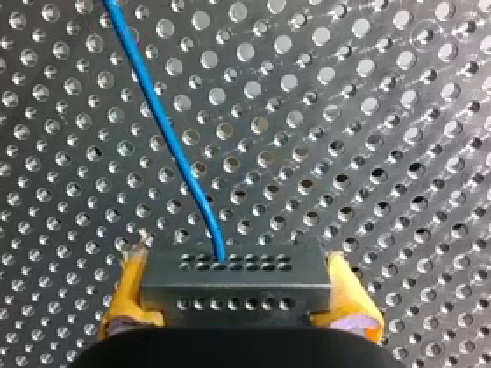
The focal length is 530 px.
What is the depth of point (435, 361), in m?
0.335
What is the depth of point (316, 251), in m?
0.125
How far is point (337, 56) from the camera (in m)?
0.275
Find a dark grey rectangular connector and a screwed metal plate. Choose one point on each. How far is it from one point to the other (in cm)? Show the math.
Dark grey rectangular connector: pixel (262, 290), depth ≈ 11.3 cm
Screwed metal plate: pixel (377, 97), depth ≈ 28.0 cm
Gap across the image ≈ 10.3 cm
Depth gap = 28.0 − 11.3 = 16.7 cm
Straight-line distance = √(gap across the image² + depth gap²) = √(10.3² + 16.7²) = 19.6 cm
